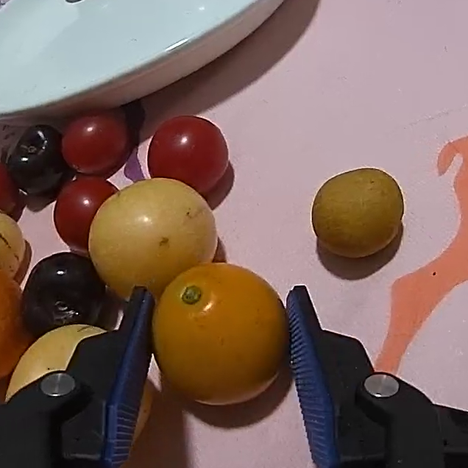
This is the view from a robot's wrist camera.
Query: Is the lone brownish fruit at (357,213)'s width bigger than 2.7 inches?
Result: Nope
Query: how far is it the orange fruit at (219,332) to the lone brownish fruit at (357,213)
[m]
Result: About 0.05 meters, straight-line.
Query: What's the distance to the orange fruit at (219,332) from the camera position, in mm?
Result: Estimated at 101 millimeters.
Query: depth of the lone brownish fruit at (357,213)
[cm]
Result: The camera is 12 centimeters from the lone brownish fruit at (357,213).
